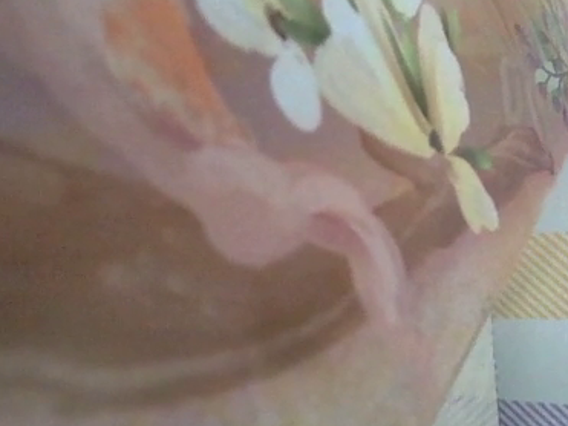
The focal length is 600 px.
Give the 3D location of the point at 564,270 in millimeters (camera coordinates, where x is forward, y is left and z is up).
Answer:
(591, -280, -57)

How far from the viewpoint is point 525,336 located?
24.18 inches

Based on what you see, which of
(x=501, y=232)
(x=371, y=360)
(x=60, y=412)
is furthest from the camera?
(x=501, y=232)

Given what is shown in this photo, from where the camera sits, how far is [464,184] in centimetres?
8.4

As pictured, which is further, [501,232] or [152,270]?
[501,232]

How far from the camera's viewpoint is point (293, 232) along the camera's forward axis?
0.198 feet

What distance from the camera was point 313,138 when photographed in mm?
65

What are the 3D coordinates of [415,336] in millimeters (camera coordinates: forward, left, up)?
(71, -16, -15)

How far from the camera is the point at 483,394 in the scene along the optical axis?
52.5 cm

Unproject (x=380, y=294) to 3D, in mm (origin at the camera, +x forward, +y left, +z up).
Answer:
(68, -11, -9)

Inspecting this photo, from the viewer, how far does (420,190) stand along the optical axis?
0.076 m

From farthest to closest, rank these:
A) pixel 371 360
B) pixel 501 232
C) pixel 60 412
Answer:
1. pixel 501 232
2. pixel 371 360
3. pixel 60 412

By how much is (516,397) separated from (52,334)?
662 mm

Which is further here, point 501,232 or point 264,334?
point 501,232

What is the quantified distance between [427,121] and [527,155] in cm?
3.0

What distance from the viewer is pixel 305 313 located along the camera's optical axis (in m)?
0.060

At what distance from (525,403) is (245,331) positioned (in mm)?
648

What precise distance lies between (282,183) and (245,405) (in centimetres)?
2.2

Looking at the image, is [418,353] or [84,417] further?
[418,353]

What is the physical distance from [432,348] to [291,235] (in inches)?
1.02

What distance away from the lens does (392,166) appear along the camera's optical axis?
7.3cm

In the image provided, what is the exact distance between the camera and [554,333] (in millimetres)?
600
